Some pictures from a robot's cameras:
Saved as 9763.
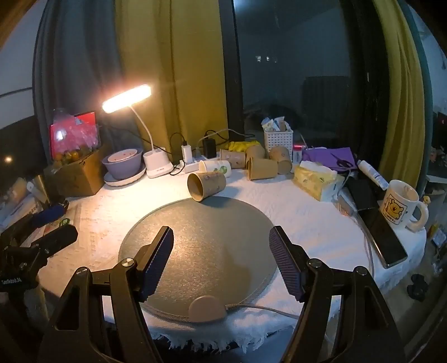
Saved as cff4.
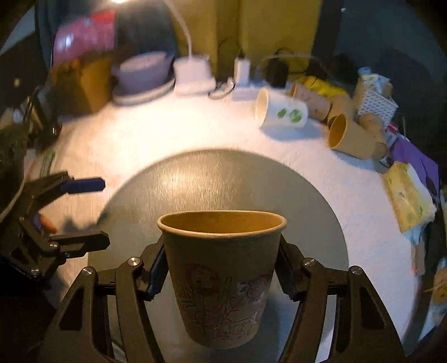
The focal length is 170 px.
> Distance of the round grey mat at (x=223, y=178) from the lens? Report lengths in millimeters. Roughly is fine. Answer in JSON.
{"result_mm": 219}
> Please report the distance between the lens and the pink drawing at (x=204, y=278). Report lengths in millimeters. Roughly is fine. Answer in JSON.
{"result_mm": 67}
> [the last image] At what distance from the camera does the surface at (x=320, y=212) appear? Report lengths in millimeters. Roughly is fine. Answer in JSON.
{"result_mm": 186}
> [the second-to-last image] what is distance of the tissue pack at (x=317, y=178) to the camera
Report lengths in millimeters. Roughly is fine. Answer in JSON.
{"result_mm": 343}
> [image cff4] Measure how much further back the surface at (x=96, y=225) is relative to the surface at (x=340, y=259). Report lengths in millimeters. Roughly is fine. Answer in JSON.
{"result_mm": 28}
